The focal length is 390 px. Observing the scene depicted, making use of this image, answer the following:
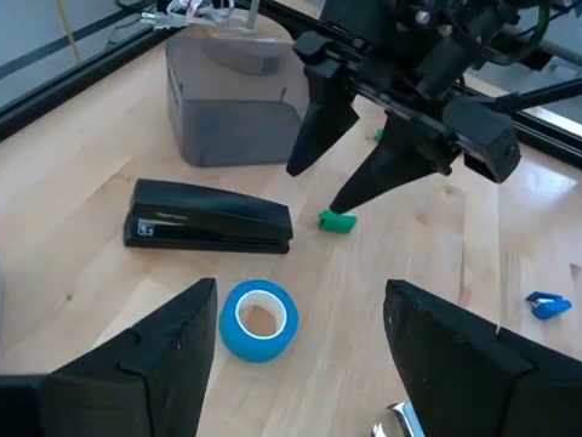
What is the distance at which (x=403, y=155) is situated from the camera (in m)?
0.261

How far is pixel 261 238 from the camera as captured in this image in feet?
1.229

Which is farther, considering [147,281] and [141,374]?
[147,281]

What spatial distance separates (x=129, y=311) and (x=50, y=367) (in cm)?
6.6

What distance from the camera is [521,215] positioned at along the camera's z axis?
0.556 m

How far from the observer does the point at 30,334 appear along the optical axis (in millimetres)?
271

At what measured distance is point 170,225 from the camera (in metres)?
0.350

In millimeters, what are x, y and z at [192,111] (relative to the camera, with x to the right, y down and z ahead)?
(-96, -104, 376)

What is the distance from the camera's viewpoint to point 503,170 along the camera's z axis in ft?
0.772

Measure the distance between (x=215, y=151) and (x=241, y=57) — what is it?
0.172 meters

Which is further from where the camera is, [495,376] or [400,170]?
[400,170]

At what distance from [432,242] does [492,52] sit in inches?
9.99

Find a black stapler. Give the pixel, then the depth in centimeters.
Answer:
[210, 227], 34.4 centimeters

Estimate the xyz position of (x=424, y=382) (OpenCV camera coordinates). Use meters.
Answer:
(0.029, 0.036, 0.087)

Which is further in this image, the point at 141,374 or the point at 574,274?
the point at 574,274

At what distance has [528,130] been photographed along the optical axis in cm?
69.7

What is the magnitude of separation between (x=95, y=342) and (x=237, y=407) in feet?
0.382

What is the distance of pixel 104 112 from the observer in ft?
1.447
